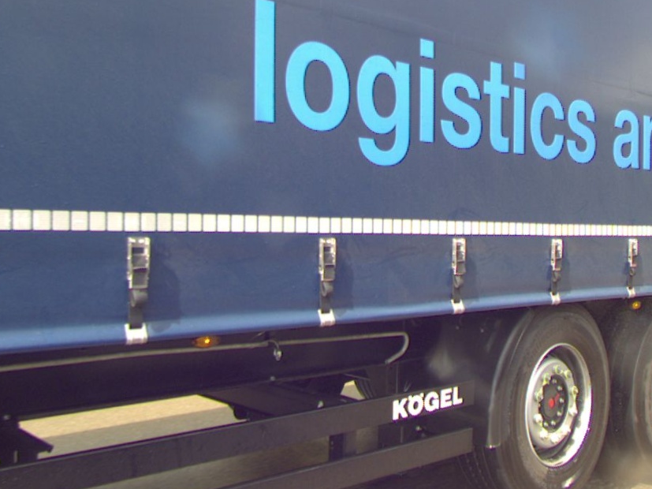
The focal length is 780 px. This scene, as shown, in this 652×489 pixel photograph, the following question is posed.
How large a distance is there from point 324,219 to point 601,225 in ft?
6.30

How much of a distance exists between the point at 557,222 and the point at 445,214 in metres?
0.86

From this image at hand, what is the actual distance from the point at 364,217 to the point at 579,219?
1529mm

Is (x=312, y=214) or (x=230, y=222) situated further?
(x=312, y=214)

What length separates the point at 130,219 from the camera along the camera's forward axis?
2.17 m

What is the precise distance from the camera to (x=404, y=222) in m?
2.89

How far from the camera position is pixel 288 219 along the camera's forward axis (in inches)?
99.9

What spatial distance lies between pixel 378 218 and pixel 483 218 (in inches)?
25.9

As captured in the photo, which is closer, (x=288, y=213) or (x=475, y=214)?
(x=288, y=213)

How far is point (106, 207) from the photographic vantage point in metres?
2.11

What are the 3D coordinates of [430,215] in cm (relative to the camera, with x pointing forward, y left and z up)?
(296, -40, 11)

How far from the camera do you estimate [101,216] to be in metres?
2.09

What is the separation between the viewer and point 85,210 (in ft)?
6.79

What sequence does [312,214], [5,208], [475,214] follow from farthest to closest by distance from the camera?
[475,214]
[312,214]
[5,208]

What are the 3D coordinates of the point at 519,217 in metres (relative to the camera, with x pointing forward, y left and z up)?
(3.37, -0.83, 0.12)

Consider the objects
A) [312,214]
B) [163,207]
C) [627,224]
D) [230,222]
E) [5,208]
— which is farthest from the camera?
[627,224]

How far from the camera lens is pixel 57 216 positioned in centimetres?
201

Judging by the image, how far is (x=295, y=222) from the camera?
256cm

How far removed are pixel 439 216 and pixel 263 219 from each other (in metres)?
0.83

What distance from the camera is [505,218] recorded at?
330 centimetres

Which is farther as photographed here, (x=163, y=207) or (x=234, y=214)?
(x=234, y=214)

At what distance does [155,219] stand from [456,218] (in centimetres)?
133

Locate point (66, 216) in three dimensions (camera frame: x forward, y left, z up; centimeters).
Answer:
(202, 68, 7)
